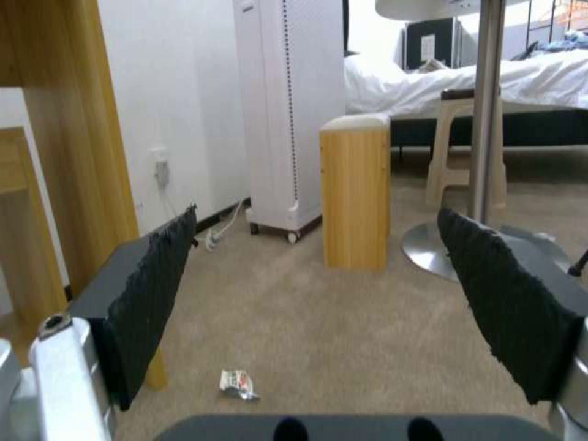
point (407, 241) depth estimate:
128.3 cm
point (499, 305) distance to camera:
9.1 cm
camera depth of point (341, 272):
114.6 cm
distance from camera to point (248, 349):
82.8 cm
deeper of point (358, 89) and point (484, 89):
point (358, 89)
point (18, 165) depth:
60.3 cm
